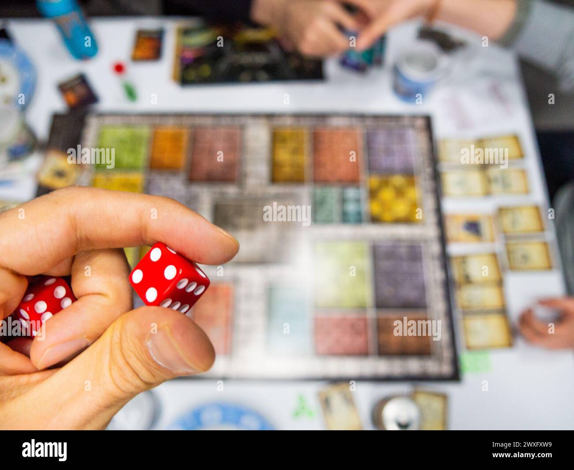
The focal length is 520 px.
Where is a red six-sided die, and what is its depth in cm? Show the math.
Pixel: (168, 279)
Edges: (134, 267), (203, 292)
Apparent size = sqrt((203 - 134)^2 + (292 - 267)^2) = 73 px
Actual size: about 2.1 cm
Depth = focal length * actual size / apparent size = 520 * 2.1 / 73 = 15.0 cm
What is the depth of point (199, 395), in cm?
21.2
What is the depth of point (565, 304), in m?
0.21
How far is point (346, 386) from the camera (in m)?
0.21
